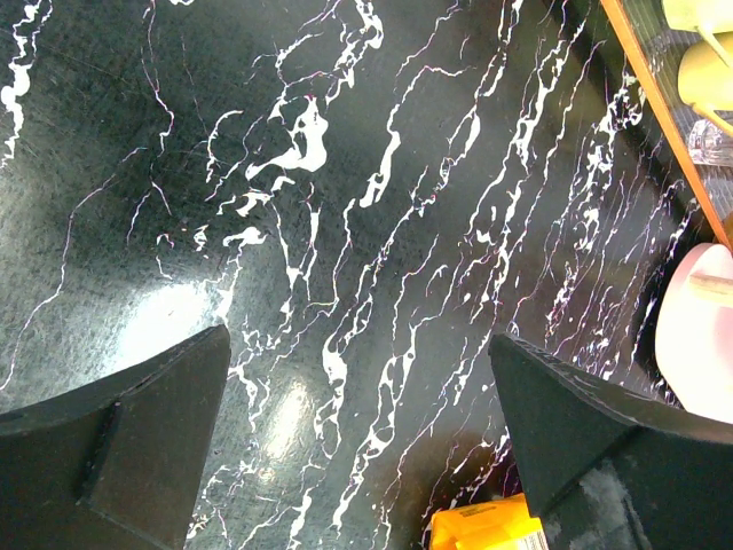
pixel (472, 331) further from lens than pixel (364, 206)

Yes

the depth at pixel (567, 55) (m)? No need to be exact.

0.36

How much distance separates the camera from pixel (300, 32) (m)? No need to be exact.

0.23

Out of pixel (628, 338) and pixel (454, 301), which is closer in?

pixel (454, 301)

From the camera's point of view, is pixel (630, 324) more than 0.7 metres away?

No

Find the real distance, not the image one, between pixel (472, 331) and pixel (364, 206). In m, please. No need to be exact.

0.15

